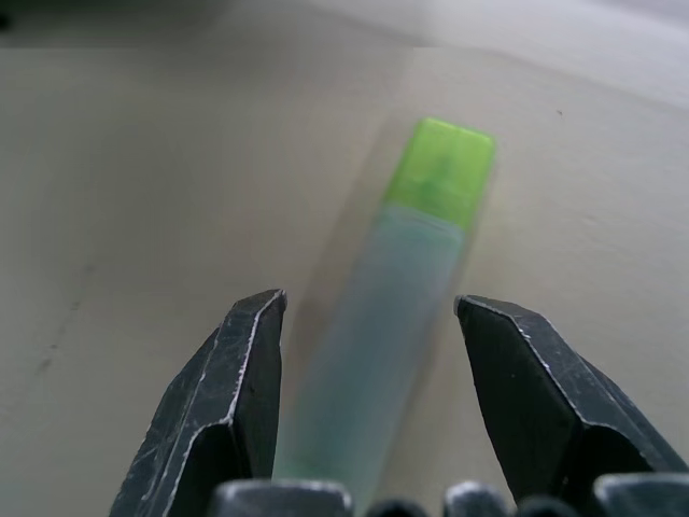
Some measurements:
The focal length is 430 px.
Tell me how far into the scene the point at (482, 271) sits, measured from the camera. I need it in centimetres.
It's about 12.2 cm away.
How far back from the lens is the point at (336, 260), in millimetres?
I'd estimate 123 mm.
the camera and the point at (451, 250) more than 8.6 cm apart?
yes
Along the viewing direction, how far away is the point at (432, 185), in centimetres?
12.1 cm or so.
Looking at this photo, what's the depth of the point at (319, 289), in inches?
Close to 4.7 in.
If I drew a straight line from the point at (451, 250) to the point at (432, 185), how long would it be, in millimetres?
The distance is about 20 mm.
